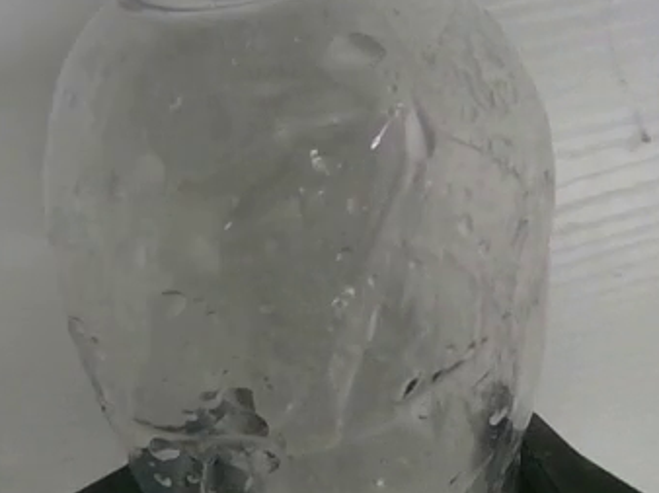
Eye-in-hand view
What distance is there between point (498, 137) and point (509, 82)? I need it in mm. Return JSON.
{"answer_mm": 13}

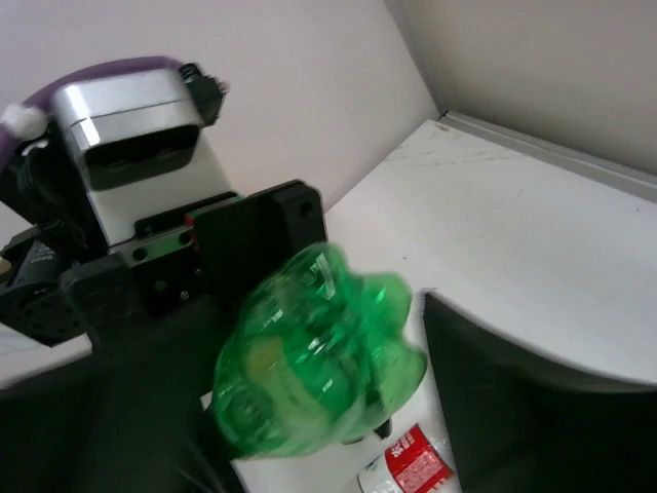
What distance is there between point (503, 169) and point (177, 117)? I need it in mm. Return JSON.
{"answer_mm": 619}

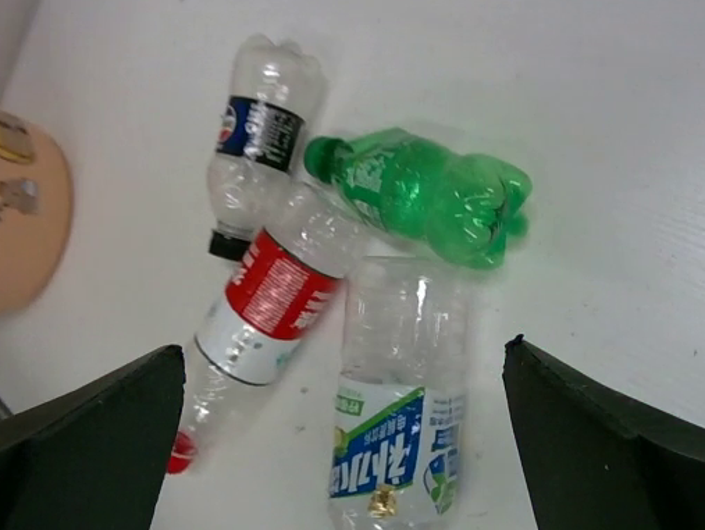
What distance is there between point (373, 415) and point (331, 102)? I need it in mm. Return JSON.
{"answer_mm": 234}

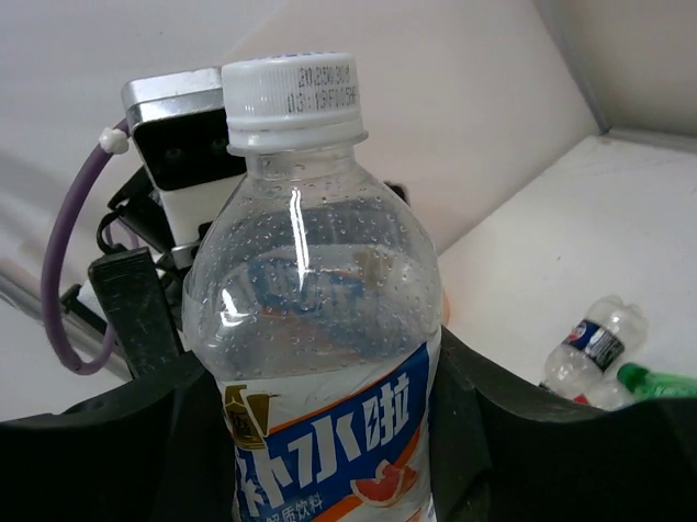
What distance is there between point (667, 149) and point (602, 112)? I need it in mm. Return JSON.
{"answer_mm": 209}

